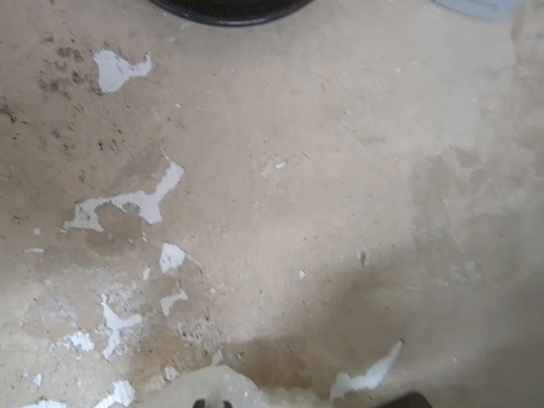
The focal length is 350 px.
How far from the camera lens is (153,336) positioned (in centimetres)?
17.7

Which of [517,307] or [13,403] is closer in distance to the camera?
[13,403]

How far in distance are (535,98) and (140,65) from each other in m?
0.239

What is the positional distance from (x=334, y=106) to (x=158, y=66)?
101 mm

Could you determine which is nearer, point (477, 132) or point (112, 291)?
point (112, 291)

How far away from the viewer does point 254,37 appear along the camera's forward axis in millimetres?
198

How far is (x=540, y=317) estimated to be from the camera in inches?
9.84

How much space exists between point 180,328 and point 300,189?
0.099m

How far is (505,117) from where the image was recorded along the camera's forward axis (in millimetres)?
243

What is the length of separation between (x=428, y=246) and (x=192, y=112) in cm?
15.8

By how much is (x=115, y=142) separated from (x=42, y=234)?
0.195ft

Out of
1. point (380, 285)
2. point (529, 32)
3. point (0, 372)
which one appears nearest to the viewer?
point (0, 372)

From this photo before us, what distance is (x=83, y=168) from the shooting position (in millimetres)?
169

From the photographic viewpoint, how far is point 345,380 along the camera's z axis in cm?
20.9

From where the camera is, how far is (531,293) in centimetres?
24.8

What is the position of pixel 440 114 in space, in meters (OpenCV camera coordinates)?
(0.096, -0.049, 0.230)

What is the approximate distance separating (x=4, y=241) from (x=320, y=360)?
185mm

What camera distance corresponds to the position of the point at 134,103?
0.178m

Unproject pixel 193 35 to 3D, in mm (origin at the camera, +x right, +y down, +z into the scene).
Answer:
(-44, -85, 189)

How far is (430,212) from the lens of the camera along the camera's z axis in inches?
8.95

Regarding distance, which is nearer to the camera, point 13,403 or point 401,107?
point 13,403

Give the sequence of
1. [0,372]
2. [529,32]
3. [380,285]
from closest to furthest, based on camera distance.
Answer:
[0,372] → [380,285] → [529,32]

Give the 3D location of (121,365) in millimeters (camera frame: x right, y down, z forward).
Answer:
(-81, 82, 171)
